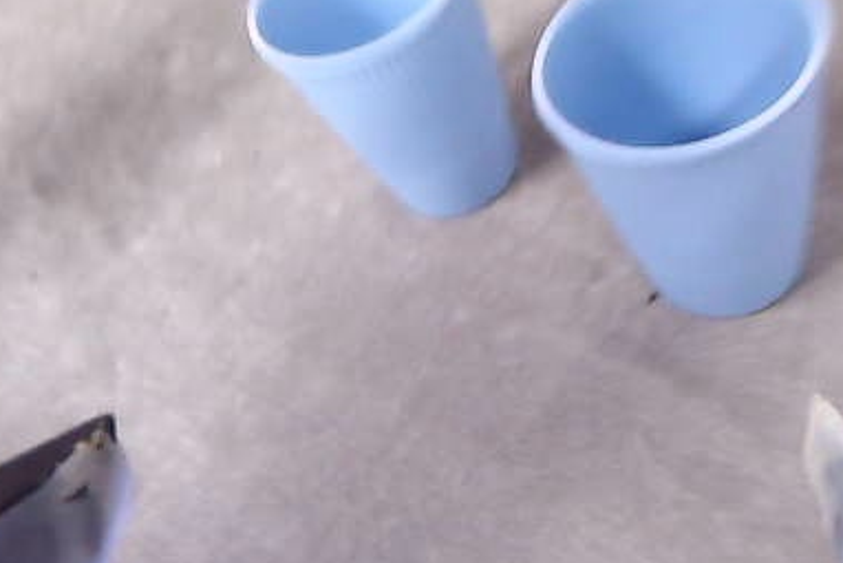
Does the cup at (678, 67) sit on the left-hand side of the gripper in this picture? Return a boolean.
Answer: false
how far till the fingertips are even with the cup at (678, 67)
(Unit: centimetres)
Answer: Roughly 21.2 centimetres.
